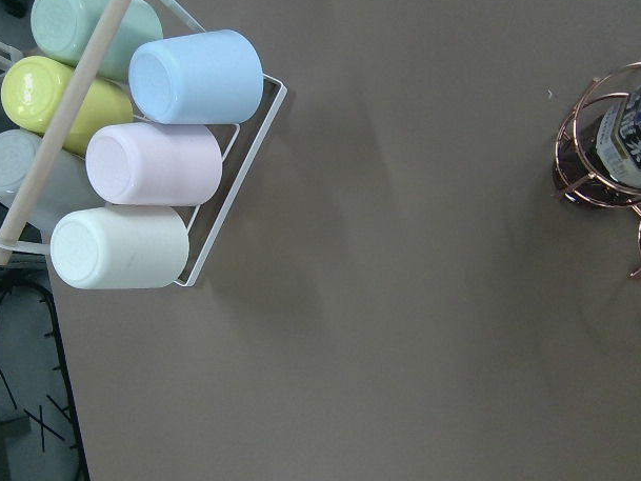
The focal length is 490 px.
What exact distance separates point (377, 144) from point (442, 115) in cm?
6.6

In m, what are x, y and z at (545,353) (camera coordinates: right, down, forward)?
(0.194, 0.097, 0.420)

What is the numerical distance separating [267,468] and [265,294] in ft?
0.557

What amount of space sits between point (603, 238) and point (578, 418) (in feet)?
0.505

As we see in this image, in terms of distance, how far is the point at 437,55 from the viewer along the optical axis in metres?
0.468

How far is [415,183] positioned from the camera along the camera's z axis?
1.517ft

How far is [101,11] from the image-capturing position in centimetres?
38.4

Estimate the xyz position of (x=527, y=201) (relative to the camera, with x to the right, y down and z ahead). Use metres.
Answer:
(0.184, -0.035, 0.435)

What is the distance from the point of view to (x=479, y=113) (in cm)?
45.3

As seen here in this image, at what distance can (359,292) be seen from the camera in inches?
18.37

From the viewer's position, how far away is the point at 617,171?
30.9 cm

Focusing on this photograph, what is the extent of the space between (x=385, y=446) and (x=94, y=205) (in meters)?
0.341

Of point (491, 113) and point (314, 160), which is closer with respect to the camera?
point (491, 113)

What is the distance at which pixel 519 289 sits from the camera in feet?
1.410

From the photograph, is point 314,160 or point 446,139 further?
point 314,160

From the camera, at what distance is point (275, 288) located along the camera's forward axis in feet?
1.605

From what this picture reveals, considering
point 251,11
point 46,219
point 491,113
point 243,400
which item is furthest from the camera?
point 251,11

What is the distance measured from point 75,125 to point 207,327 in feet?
0.742

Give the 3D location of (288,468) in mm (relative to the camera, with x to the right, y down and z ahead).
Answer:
(-30, 220, 469)

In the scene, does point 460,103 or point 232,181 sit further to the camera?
point 232,181

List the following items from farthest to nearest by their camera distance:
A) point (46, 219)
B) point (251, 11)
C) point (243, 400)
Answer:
point (251, 11) > point (243, 400) > point (46, 219)

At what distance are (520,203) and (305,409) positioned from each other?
0.277m

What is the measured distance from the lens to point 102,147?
0.362 metres
